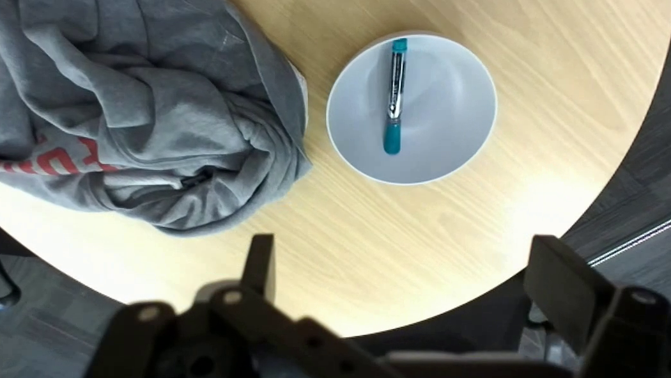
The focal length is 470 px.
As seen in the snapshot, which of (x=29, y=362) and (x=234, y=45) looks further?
(x=29, y=362)

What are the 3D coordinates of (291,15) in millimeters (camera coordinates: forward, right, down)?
(488, -47, -180)

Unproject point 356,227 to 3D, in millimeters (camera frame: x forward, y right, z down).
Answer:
(659, 29, 54)

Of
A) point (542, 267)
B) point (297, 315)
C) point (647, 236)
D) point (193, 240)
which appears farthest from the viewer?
point (647, 236)

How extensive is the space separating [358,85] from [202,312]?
0.433 metres

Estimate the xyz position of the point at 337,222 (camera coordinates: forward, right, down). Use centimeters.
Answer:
(65.6, 0.2, 4.8)

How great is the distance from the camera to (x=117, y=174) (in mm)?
552

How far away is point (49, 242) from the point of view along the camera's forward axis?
722 mm

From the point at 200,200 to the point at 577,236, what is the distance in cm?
154.7

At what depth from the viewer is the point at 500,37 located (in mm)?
499

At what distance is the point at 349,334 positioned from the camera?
80.0 centimetres

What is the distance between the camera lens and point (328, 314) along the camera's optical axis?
2.530ft

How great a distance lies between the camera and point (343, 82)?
0.479 meters

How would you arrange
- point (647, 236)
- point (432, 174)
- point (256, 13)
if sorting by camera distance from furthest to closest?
1. point (647, 236)
2. point (432, 174)
3. point (256, 13)

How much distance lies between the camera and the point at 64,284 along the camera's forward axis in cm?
192.8

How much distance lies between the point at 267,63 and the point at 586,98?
35.2 centimetres

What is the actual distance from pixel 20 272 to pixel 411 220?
192.3 centimetres

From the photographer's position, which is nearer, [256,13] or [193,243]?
[256,13]

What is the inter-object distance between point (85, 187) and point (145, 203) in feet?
0.232

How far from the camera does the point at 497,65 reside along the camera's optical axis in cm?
51.7

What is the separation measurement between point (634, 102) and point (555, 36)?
0.125 metres

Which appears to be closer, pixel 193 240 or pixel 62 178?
pixel 62 178

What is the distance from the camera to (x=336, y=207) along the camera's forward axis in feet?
2.098
